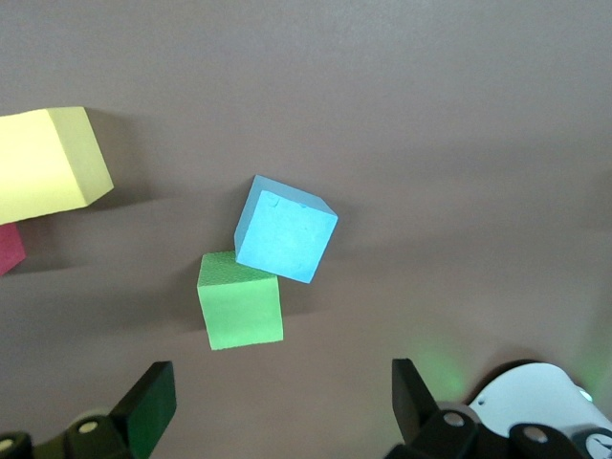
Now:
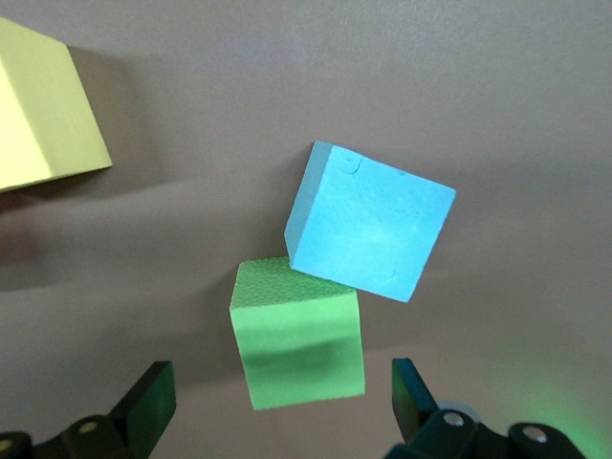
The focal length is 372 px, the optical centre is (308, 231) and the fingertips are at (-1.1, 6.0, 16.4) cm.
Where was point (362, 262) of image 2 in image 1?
[280, 259]
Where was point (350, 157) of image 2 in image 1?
[272, 197]
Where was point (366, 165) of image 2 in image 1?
[282, 202]
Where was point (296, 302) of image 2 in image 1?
[239, 283]
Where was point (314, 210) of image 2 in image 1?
[250, 228]
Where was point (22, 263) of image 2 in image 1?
[47, 253]
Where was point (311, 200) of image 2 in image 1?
[249, 220]
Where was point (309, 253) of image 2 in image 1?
[247, 253]
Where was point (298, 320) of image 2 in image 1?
[240, 294]
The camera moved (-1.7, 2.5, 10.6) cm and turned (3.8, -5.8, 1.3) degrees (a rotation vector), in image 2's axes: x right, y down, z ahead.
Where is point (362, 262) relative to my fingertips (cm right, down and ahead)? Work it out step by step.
Match in image 1: (280, 259)
Lens distortion: small
With the camera's turn undone = (280, 259) rotated by (-3.8, 5.8, -1.3) degrees = (319, 284)
Disparity in x = 319 - 362 = -43 px
Pixels from centre = 319 - 308 = 11 px
Depth = (focal length * move right - pixels from centre * move ahead) / disparity = (372 * (-1.7) - 11 * 10.6) / (-43) = (-632.4 - 116.6) / (-43) = -749 / (-43) = 17.4 cm
Right of the camera = (x - centre x) * depth / focal length = (362 - 308) * 17.4 / 372 = 2.5 cm
Down from the camera = (y - centre y) * depth / focal length = (262 - 231) * 17.4 / 372 = 1.4 cm
Offset = (right, down, depth) - fingertips = (2.5, 1.4, 17.4) - (-1.1, 6.0, 16.4) = (3.6, -4.6, 1.0) cm
Between the fingers? no
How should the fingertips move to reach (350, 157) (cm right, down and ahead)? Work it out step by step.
Match in image 1: (272, 197)
Lens distortion: small
With the camera's turn undone = (272, 197) rotated by (-3.8, 5.8, -1.3) degrees = (309, 222)
Disparity in y = 222 - 157 = 65 px
Pixels from centre = 222 - 231 = -9 px
Depth = (focal length * move down - pixels from centre * move ahead) / disparity = (372 * 2.5 - (-9) * 10.6) / 65 = (930 - (-95.4)) / 65 = 1025.4 / 65 = 15.8 cm
Right of the camera = (x - centre x) * depth / focal length = (350 - 308) * 15.8 / 372 = 1.8 cm
Down from the camera = (y - centre y) * depth / focal length = (157 - 231) * 15.8 / 372 = -3.1 cm
Offset = (right, down, depth) - fingertips = (1.8, -3.1, 15.8) - (-1.1, 6.0, 16.4) = (2.9, -9.1, -0.6) cm
Between the fingers? no
